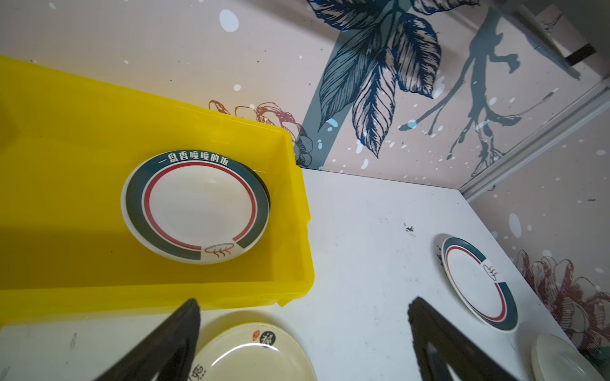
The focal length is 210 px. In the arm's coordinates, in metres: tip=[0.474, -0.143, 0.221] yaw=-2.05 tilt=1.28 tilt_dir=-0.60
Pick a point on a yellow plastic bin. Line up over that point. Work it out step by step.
Yellow plastic bin: at (81, 129)
Going straight down, the gripper lands at: (228, 372)
Error right in the image ≈ -0.254 m
Error up in the image ≈ 0.227 m
Image right, in the arm's axes = (cos(yaw), sin(yaw)) = (cos(-2.05), sin(-2.05)) = (-0.461, -0.887)
Image up, in the arm's axes = (-sin(yaw), cos(yaw)) = (0.887, -0.461)
Move = error right × image right + error up × image up = -0.254 × (-0.461, -0.887) + 0.227 × (0.887, -0.461) = (0.318, 0.121) m
Target = tip + move = (0.474, -0.143) + (0.318, 0.121) = (0.792, -0.022) m
Distance to move = √(0.318² + 0.121²) = 0.340 m
Lined up before moving (within 0.02 m)? 0.340 ≥ 0.02, so no
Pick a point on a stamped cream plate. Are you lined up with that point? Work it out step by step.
Stamped cream plate: at (193, 197)
Going straight down, the gripper lands at: (228, 372)
Error right in the image ≈ -0.091 m
Error up in the image ≈ 0.164 m
Image right, in the arm's axes = (cos(yaw), sin(yaw)) = (cos(-2.05), sin(-2.05)) = (-0.461, -0.887)
Image up, in the arm's axes = (-sin(yaw), cos(yaw)) = (0.887, -0.461)
Move = error right × image right + error up × image up = -0.091 × (-0.461, -0.887) + 0.164 × (0.887, -0.461) = (0.187, 0.005) m
Target = tip + move = (0.474, -0.143) + (0.187, 0.005) = (0.661, -0.138) m
Distance to move = √(0.187² + 0.005²) = 0.187 m
Lined up (within 0.02 m)? 0.187 ≥ 0.02, so no
